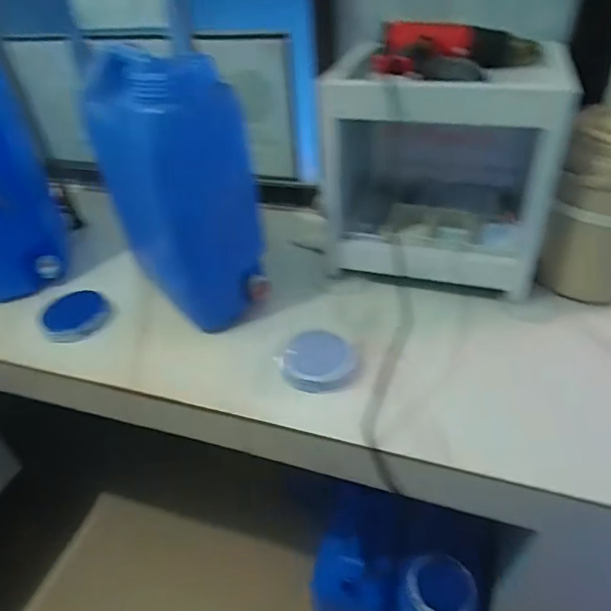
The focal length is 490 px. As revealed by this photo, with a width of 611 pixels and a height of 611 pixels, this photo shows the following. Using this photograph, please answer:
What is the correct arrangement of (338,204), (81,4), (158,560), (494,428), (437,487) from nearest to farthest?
(437,487), (494,428), (338,204), (81,4), (158,560)

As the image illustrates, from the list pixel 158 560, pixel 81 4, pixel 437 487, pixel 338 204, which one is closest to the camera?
pixel 437 487

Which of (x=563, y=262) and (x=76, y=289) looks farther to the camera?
(x=76, y=289)

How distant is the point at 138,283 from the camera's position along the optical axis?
953 millimetres

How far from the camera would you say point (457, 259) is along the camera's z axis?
0.88 m

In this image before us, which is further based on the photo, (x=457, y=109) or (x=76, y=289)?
(x=76, y=289)

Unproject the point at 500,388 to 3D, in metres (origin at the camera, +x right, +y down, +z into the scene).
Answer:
(0.320, 0.137, 0.806)

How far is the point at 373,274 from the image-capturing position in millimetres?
954

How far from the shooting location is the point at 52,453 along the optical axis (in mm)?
1304

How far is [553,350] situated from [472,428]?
0.21m

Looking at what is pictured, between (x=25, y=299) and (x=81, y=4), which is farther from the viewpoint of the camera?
(x=81, y=4)

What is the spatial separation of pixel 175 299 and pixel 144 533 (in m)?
0.92

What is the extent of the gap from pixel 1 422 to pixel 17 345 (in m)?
0.47

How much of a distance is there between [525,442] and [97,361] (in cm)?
69.4

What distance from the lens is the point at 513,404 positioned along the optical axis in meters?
0.79

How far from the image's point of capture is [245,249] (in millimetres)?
808

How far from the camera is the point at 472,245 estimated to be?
866 mm

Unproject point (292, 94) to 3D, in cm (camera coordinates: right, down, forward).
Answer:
(-2.8, -44.0, 102.0)

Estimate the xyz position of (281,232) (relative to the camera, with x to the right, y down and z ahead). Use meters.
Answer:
(-0.054, -0.163, 1.094)

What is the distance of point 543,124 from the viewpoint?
2.233 feet

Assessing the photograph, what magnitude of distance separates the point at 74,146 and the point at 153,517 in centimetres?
104.8

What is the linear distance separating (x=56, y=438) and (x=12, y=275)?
0.58 m

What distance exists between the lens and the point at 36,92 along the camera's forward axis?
1.15 metres
